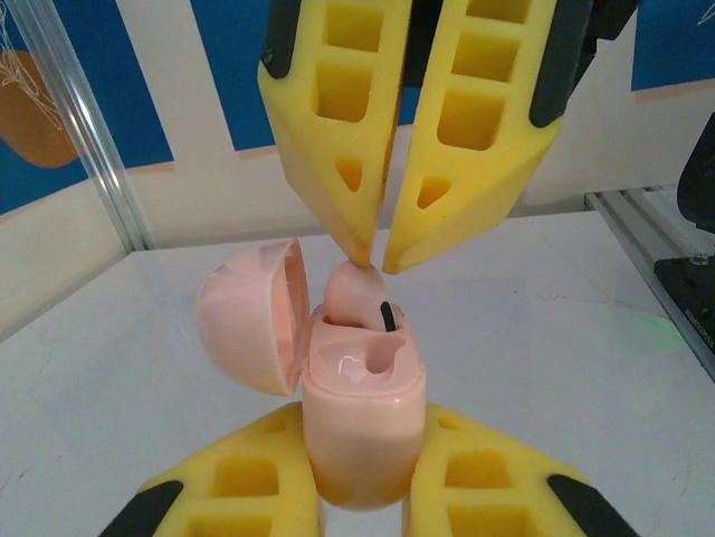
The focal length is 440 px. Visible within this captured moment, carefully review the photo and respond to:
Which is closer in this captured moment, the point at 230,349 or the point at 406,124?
the point at 230,349

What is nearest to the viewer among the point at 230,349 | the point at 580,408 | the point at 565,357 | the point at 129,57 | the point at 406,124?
the point at 230,349

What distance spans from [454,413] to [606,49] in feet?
1.921

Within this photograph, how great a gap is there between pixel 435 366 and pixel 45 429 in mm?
330

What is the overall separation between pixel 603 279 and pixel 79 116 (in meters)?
0.759

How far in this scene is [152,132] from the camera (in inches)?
27.18

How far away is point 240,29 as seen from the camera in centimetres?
59.2

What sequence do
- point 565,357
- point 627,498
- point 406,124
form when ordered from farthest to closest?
point 406,124 > point 565,357 > point 627,498

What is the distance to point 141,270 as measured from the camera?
0.652 m

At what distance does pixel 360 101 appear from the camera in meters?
0.085

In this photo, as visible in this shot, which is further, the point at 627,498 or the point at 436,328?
the point at 436,328

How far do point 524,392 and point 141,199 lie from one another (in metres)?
0.694

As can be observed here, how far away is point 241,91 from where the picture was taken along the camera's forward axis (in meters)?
0.631

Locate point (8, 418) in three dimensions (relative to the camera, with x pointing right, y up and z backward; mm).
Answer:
(-312, -136, -388)

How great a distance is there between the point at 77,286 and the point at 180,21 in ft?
1.374

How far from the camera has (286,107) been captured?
79mm

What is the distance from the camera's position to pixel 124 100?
0.675 metres

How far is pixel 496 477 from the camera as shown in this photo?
0.224 ft

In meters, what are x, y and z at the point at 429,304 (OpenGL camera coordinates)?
(0.069, -0.038, -0.426)

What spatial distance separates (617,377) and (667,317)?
88mm

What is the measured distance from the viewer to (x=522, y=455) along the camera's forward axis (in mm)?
67

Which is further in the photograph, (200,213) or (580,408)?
(200,213)

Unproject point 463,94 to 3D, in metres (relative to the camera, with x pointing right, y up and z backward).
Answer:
(0.018, 0.030, -0.077)
